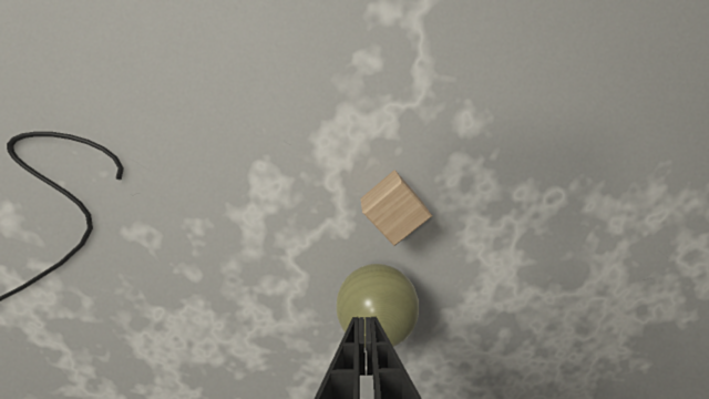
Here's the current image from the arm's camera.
the ball at pixel (379,299) vs point (698,371) closest = ball at pixel (379,299)
point (290,328) vs the cube at pixel (394,208) closest = cube at pixel (394,208)
depth at point (247,190) (centimeters) = 22.3
